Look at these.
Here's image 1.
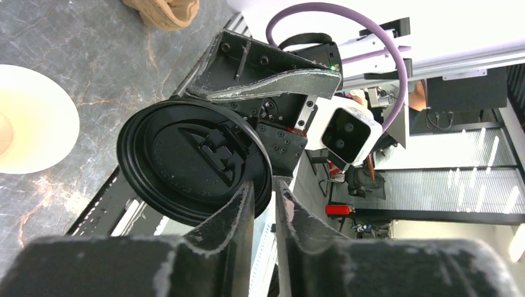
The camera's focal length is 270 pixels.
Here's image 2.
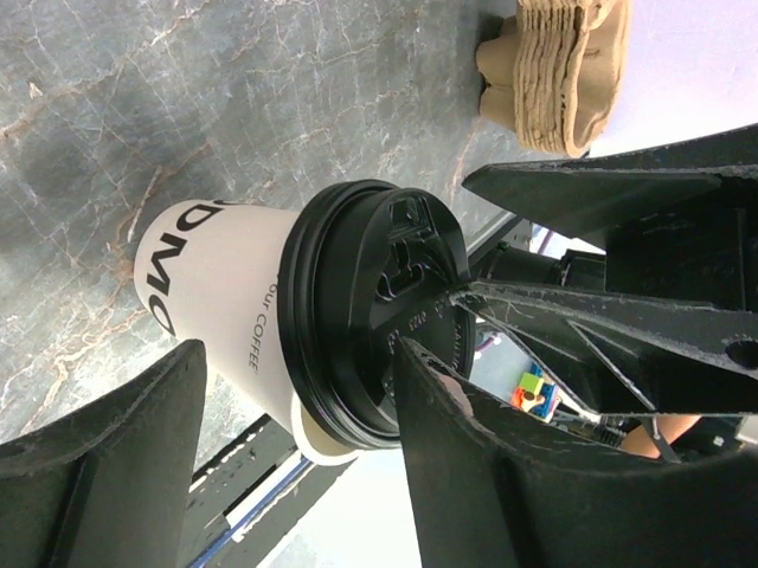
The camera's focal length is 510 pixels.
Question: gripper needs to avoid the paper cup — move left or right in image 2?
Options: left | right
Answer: right

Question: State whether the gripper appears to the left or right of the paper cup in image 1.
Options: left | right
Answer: right

